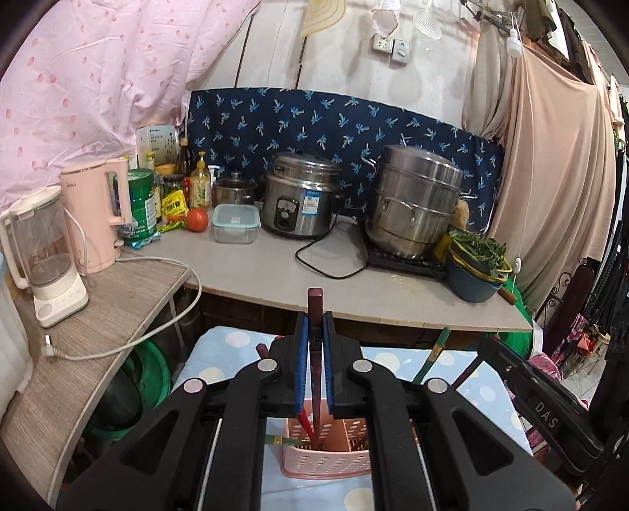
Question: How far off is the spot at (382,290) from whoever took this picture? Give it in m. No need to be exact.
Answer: Estimated at 0.63 m.

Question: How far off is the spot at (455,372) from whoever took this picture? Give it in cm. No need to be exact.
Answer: Somewhere near 43 cm.

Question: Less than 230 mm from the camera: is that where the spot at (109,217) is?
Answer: no

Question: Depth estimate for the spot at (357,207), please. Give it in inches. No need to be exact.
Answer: 42 in.

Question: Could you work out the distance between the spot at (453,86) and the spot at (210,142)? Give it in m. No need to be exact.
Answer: About 1.20 m.

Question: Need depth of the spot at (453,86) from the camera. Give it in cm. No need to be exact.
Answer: Estimated at 83 cm.

